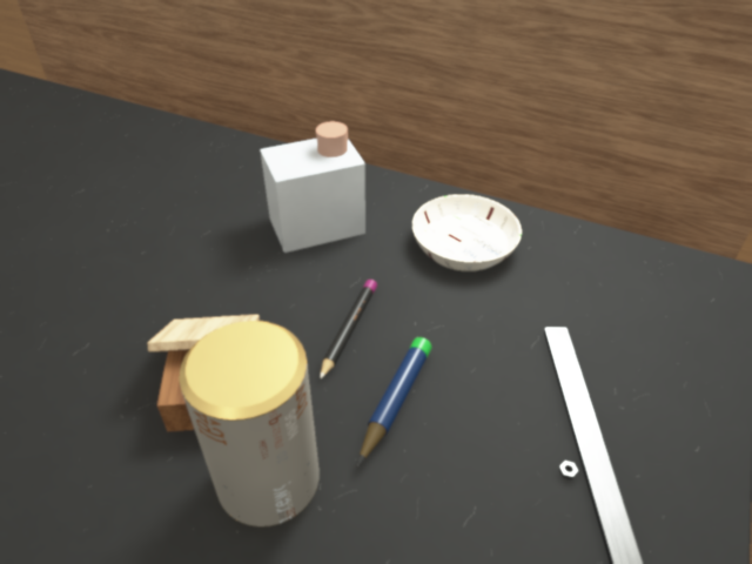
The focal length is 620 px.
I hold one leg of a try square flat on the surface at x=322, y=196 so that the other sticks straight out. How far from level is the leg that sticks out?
About 0°

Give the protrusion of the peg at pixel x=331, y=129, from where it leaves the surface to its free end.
About 2.0 centimeters

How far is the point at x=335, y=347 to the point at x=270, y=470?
About 15.1 centimeters

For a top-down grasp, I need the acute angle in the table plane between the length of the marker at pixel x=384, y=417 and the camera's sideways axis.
About 65°

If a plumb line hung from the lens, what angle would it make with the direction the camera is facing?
About 47°

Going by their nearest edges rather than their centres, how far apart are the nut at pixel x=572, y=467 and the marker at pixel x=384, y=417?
About 11.4 centimeters

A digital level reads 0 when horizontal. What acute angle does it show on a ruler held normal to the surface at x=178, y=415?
About 0°

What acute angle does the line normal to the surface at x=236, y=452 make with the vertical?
About 90°

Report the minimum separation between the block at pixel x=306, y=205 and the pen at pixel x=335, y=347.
About 7.0 centimeters

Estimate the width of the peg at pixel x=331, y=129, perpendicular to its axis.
About 2.8 centimeters

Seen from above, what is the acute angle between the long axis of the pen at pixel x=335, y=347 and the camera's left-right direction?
About 70°

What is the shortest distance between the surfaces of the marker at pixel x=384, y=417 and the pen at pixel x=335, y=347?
About 4.6 centimeters

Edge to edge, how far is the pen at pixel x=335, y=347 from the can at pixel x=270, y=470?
About 5.3 centimeters

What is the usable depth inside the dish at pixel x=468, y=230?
About 1.7 centimeters

